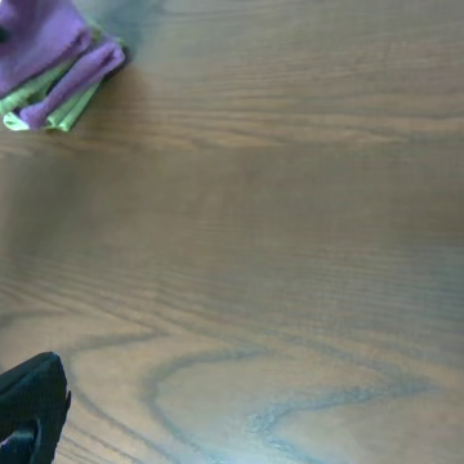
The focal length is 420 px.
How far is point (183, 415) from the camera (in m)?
0.29
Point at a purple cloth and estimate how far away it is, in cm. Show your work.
Pixel: (99, 62)
Endpoints: (25, 122), (120, 44)
Size in the image = √((120 - 25)² + (122 - 44)²) = 123 px
Real size ≈ 14.7 cm
Depth = focal length × real size / size in the image = 420 × 14.7 / 123 = 50.2 cm
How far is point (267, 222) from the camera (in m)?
0.34
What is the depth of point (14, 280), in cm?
43.0
